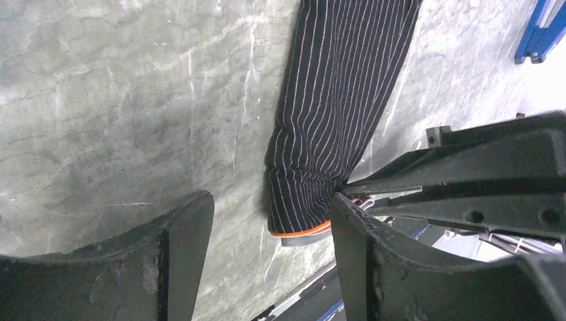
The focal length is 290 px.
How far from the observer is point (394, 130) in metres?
0.262

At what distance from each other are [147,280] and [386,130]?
0.744ft

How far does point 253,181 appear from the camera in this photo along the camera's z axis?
0.171 metres

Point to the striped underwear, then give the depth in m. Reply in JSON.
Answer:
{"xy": [334, 100], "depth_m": 0.182}

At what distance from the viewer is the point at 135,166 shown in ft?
0.406

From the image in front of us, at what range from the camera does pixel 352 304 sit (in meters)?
0.103

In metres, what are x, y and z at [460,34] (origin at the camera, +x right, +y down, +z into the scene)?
(0.180, -0.129, 0.288)

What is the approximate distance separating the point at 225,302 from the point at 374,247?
144 millimetres

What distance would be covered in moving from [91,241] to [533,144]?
215 mm

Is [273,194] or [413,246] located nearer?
[413,246]

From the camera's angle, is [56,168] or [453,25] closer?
[56,168]

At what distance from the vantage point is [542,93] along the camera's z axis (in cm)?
58.3

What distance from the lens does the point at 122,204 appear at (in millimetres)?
125

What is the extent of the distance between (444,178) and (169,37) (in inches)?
6.55

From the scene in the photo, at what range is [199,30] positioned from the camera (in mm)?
123

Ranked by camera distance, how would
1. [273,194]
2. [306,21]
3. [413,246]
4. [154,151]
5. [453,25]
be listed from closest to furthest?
[413,246]
[154,151]
[306,21]
[273,194]
[453,25]

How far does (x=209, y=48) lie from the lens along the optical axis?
128 millimetres

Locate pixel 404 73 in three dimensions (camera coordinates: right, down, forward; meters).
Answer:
(0.103, -0.075, 0.242)
